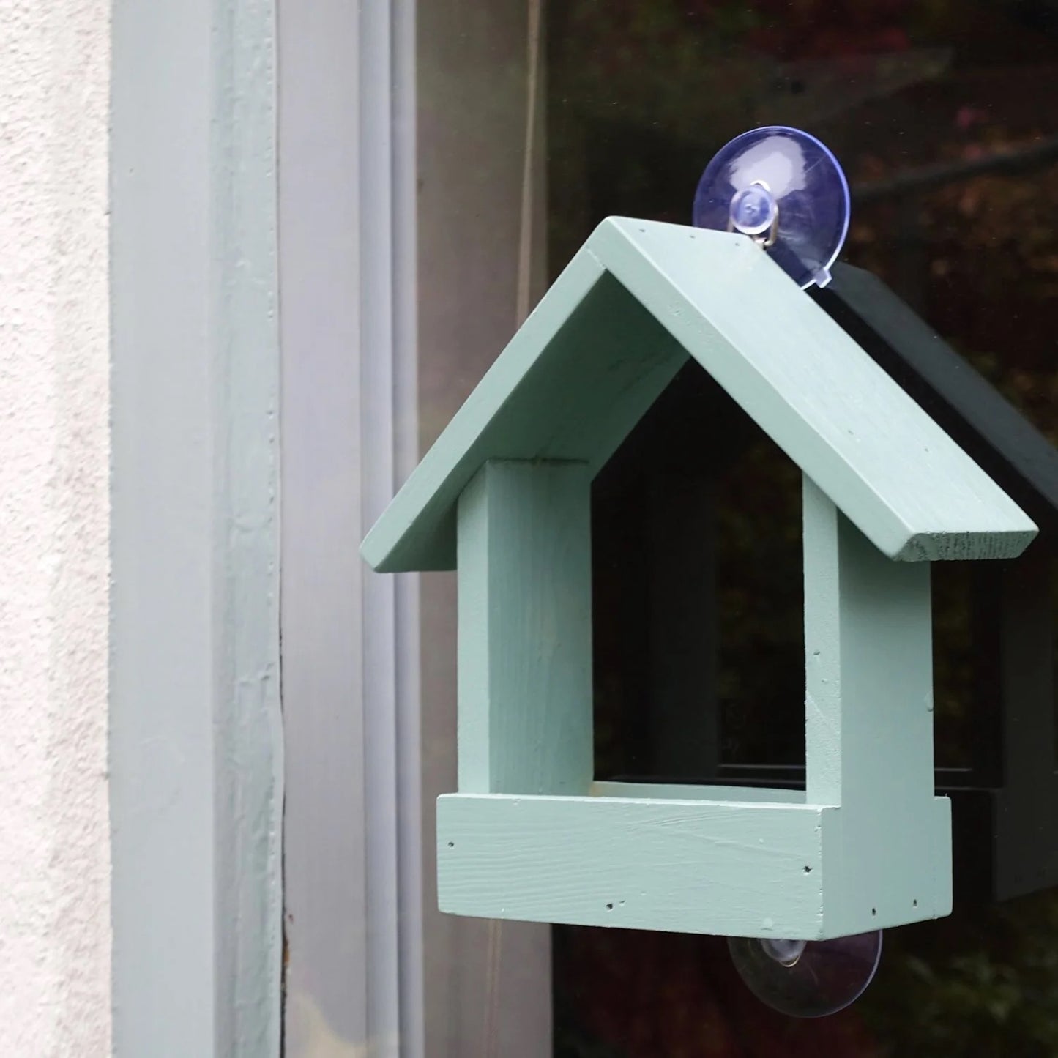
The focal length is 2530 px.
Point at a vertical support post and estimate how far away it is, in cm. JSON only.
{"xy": [870, 723], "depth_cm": 66.3}
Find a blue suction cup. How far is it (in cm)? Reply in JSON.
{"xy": [779, 199], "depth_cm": 75.0}
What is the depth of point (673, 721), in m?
0.859
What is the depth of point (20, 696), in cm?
86.2
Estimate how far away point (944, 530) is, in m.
0.633
